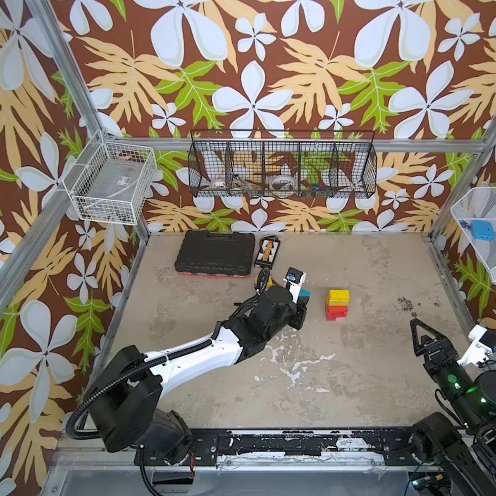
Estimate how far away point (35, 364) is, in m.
0.69
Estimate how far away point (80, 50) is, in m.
0.77
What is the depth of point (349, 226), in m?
1.25
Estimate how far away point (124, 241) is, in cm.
112.6
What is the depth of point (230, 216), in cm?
120.8
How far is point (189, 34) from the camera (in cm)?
73.9
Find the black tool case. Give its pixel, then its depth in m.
(206, 253), 1.105 m
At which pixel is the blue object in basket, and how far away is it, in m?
(480, 229), 0.878 m
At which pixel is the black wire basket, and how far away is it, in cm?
(264, 163), 98.7 cm
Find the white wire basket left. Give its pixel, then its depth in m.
(110, 182), 0.869 m
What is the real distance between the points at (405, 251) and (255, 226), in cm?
60.2
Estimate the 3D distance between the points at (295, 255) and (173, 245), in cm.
47.6
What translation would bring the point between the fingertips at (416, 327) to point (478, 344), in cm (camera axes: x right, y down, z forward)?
7.7, 1.3, -8.5
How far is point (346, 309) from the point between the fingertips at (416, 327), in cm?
29.9
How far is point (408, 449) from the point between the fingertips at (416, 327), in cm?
30.4
